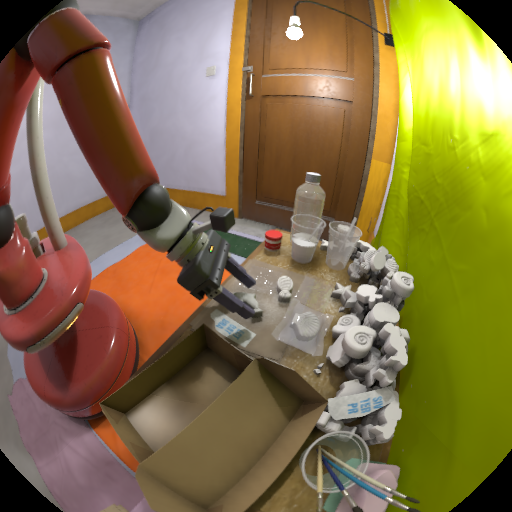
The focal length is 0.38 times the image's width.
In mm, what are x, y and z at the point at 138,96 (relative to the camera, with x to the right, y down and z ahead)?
(-1250, -1697, 1279)

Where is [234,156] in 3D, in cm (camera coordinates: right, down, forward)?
(-15.2, -70.1, 123.3)

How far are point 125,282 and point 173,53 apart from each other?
75.87 inches

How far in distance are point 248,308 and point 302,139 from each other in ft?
3.548

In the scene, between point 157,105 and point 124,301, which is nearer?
point 124,301

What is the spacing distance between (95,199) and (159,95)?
1255 millimetres

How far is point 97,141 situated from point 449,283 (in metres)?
0.533

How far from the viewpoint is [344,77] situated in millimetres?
668

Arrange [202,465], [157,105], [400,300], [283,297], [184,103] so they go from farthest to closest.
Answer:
[157,105]
[184,103]
[283,297]
[400,300]
[202,465]

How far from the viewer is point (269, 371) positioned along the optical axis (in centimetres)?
22.4

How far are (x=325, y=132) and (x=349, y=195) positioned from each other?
40.2 cm

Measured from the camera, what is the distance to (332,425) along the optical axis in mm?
159

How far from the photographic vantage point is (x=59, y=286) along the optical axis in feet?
0.815

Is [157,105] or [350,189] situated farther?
[157,105]

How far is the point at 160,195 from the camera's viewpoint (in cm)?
23.2

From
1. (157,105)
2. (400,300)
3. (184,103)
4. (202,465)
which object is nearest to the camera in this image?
(202,465)

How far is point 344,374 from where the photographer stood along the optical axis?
24.4cm

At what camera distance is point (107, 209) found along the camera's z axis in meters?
1.683

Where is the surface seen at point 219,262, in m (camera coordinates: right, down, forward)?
(-0.055, 0.010, 0.285)

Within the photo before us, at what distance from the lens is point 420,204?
37.1 cm

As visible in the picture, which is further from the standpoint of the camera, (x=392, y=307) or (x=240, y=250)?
(x=240, y=250)

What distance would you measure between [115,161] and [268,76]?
48.81 inches

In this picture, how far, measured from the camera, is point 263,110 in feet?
3.246
